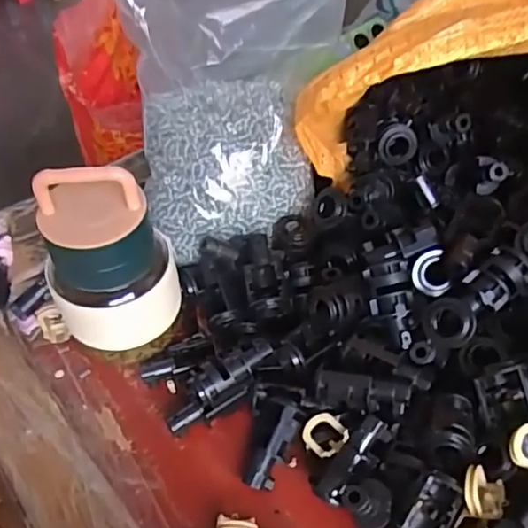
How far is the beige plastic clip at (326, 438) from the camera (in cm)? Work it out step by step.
Endpoints: (306, 449), (338, 418)
True size: about 2.5 cm
Size in pixels = sqrt((338 - 306)^2 + (449 - 418)^2) = 45 px
Focal length: about 570 px
Distance = focal length * true size / size in pixels = 570 * 2.5 / 45 = 31.7 cm
